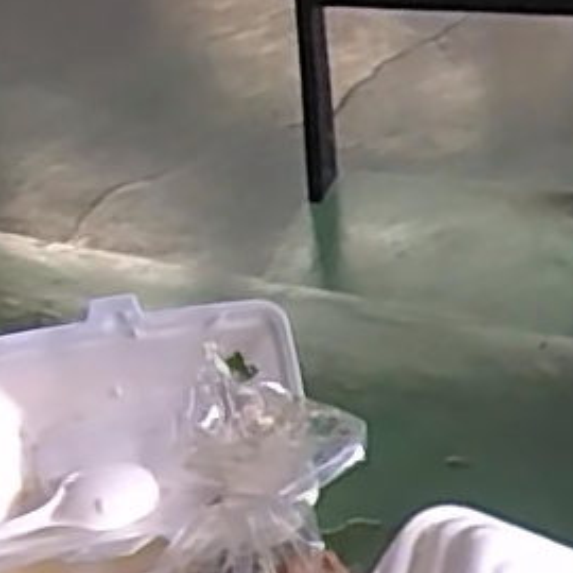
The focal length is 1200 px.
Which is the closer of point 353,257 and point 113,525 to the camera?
point 113,525

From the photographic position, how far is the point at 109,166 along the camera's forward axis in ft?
7.431

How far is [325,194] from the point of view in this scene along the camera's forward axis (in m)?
1.333

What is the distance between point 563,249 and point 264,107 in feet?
4.266

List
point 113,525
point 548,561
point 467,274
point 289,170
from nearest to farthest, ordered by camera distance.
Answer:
1. point 548,561
2. point 113,525
3. point 467,274
4. point 289,170

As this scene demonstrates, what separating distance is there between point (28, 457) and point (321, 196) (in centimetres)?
75.6

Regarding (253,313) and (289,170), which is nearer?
(253,313)

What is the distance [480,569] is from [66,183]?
1.988 meters

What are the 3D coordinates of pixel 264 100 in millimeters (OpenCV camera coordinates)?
(-44, -372, 2450)

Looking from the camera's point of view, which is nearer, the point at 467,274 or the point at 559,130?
the point at 467,274

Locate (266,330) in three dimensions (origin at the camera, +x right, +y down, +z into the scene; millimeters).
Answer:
(-10, 22, 610)

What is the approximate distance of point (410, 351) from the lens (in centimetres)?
72.6

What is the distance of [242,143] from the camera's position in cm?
225.9

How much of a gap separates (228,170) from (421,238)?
1038mm

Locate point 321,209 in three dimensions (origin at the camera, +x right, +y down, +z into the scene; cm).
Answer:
(3.8, -8.4, 131.5)

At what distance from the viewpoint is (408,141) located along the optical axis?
229.1 cm

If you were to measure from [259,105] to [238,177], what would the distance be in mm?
292

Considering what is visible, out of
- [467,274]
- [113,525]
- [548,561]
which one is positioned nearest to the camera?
[548,561]

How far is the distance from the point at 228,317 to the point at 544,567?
0.996 feet

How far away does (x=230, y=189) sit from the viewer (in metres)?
2.189

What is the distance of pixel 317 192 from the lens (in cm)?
132.9

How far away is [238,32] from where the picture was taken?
2618 mm

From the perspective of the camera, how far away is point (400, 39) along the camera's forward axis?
2531 mm
